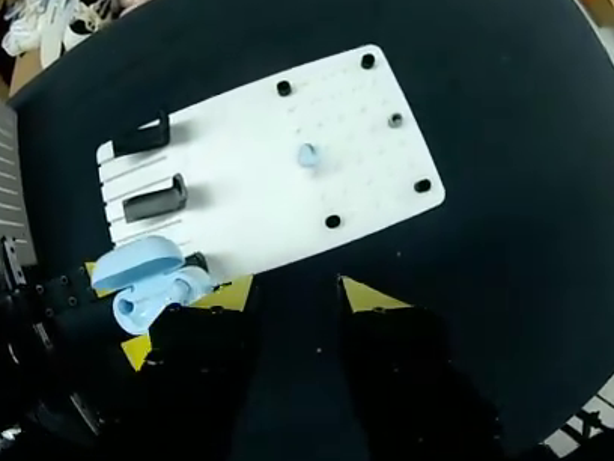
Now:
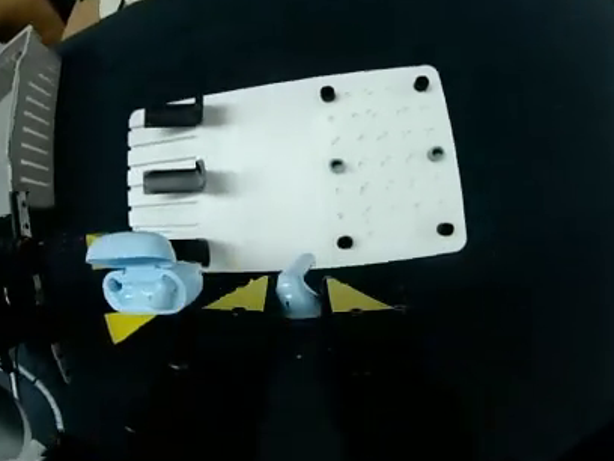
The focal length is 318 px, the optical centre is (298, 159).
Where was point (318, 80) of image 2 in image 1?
[272, 78]
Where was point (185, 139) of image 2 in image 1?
[157, 161]
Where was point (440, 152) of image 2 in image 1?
[399, 118]
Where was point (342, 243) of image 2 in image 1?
[330, 223]
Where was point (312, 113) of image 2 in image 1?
[273, 110]
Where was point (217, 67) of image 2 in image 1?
[173, 87]
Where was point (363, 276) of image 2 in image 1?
[360, 250]
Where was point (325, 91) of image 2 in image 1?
[281, 86]
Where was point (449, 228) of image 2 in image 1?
[425, 184]
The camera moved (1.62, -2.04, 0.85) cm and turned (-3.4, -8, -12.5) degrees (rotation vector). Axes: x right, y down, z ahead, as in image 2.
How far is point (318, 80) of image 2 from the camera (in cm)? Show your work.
Match in image 1: (272, 78)
Lens distortion: small
With the camera's turn undone = (272, 78) rotated by (3.4, 8, 12.5) degrees = (337, 59)
Shift in y = 59 - 80 = -21 px
Pixels from centre = 59 - 159 = -100 px
Depth = (focal length × move down - pixels from centre × move ahead) / shift = (318 × (-2.04) - (-100) × 0.85) / (-21) = (-648.72 - (-85)) / (-21) = -563.72 / (-21) = 26.8 cm
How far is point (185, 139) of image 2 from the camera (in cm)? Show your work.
Match in image 1: (157, 161)
Lens distortion: too large to triangulate
Depth by eye ≈ 27.8 cm
